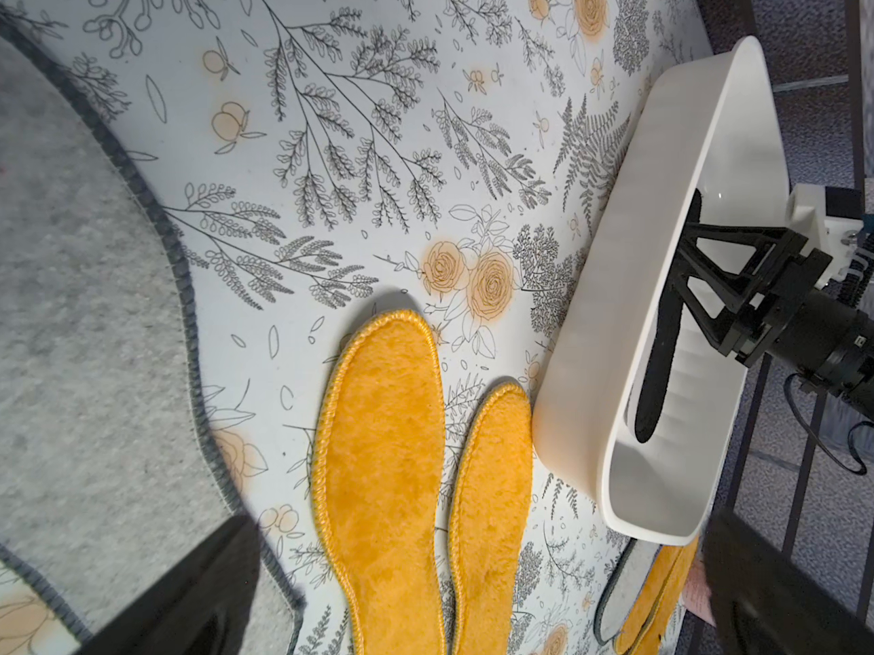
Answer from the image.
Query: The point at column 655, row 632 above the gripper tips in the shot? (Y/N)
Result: N
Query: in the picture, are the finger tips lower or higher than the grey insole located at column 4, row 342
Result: lower
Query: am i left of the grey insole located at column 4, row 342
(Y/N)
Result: N
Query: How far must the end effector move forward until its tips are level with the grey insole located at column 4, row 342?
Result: 0.044 meters
